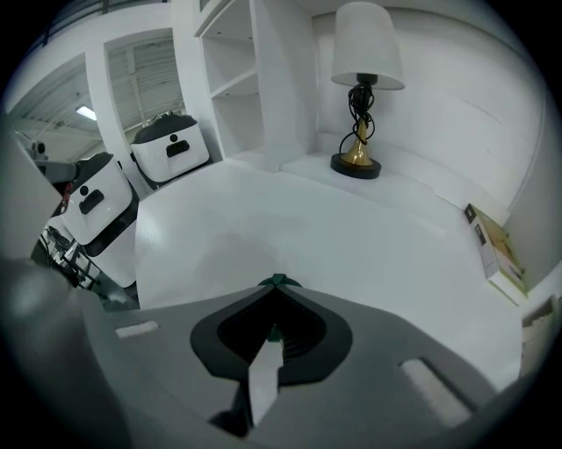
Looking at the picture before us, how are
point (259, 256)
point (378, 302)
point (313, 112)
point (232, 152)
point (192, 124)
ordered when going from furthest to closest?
point (192, 124) → point (232, 152) → point (313, 112) → point (259, 256) → point (378, 302)

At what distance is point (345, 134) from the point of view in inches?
13.89

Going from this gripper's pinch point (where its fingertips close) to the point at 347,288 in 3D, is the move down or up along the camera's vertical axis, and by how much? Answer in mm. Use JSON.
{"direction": "down", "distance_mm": 19}

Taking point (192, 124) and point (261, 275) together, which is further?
point (192, 124)

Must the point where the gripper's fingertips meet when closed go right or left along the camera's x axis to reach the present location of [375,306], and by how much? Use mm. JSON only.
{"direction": "right", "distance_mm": 105}

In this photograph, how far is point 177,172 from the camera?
2.511ft

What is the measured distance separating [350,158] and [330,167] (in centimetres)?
5.9

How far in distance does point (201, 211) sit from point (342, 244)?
0.851 ft

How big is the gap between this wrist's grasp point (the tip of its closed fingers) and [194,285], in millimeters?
102

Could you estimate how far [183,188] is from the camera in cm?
34.5

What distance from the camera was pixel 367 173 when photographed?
0.256 metres

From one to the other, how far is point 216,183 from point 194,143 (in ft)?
2.591

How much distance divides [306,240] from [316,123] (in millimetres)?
421

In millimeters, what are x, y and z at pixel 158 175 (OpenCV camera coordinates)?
(-807, -308, 684)

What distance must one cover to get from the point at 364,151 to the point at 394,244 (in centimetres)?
23.3

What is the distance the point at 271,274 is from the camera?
0.471 feet

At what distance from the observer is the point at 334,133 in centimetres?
37.1

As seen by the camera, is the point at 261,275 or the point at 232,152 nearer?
the point at 261,275

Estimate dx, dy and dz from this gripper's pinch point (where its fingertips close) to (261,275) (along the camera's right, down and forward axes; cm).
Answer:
(-1.3, 0.9, 3.7)

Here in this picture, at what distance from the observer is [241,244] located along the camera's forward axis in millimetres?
180

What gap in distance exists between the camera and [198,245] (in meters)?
0.183

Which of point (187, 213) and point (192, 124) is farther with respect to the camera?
point (192, 124)

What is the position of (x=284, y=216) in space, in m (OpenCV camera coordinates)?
(0.011, -0.009, 0.215)

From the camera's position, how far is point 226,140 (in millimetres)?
445

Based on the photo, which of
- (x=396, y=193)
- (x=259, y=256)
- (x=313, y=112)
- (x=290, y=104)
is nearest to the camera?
(x=259, y=256)

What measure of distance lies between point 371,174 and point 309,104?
0.277m

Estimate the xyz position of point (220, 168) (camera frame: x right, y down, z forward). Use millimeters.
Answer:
(-202, -185, 425)
